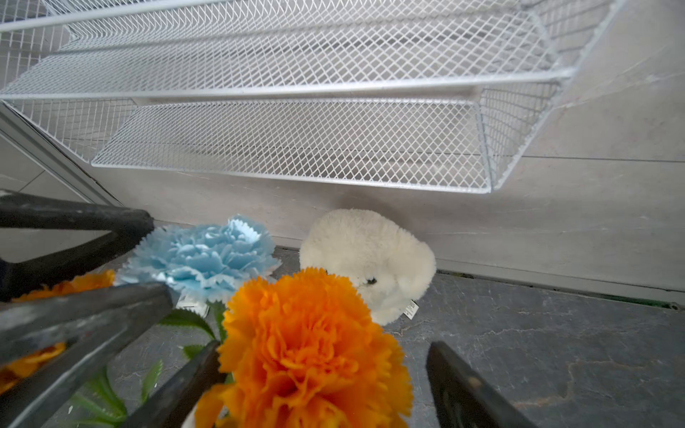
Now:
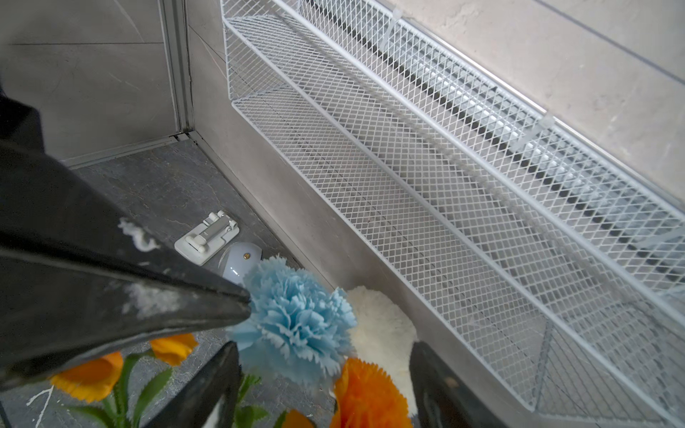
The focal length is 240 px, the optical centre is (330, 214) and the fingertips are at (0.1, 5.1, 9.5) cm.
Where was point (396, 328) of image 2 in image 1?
[358, 227]
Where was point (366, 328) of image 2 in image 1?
[333, 247]
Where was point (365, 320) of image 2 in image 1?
[328, 241]
